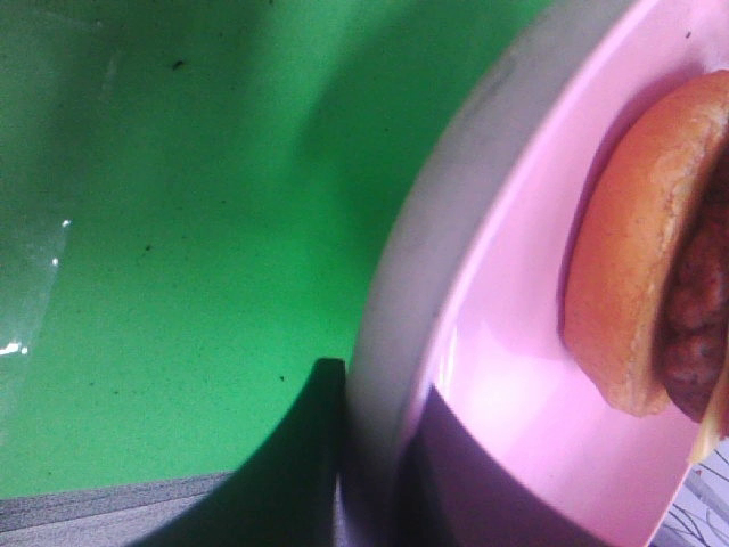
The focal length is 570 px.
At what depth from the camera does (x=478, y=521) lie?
6.6 centimetres

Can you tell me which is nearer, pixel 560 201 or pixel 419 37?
pixel 560 201

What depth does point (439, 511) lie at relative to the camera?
0.071 meters

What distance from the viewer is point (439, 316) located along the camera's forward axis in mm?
79

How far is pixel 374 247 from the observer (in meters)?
0.204

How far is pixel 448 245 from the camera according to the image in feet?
0.266

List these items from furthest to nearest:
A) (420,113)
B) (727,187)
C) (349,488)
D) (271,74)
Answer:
(420,113), (271,74), (727,187), (349,488)

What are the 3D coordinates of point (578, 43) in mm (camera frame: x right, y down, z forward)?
(30, -29, 80)

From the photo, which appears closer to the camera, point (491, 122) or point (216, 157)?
point (491, 122)

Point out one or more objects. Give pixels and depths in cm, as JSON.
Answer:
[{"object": "pink plate", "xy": [512, 343], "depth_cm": 15.1}]

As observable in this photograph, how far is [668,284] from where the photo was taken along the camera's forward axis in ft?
0.450

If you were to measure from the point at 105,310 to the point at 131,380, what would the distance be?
0.026 m

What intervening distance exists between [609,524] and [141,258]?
16.6 centimetres

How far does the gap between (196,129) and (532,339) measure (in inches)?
4.21

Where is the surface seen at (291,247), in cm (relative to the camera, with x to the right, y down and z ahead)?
(-2.4, -0.2, 18.3)

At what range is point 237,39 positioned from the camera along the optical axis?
5.83 inches

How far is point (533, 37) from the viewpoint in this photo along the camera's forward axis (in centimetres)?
8.8
